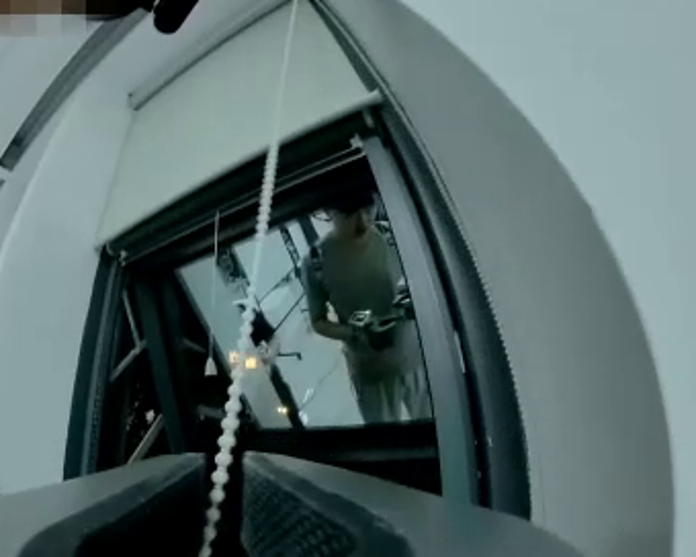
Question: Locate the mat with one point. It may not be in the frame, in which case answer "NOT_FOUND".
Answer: NOT_FOUND

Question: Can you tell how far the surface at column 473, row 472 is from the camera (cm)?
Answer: Estimated at 31.0 cm.

